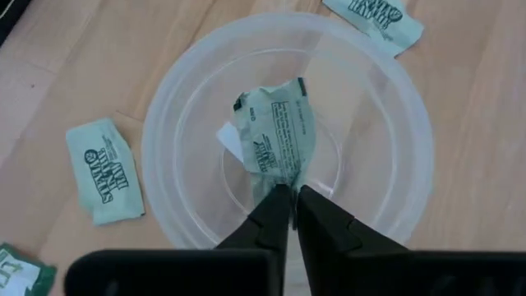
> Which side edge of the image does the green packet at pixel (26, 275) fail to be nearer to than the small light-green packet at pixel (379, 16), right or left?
right
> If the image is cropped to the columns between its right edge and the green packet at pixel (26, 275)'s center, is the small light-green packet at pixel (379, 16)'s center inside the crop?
yes
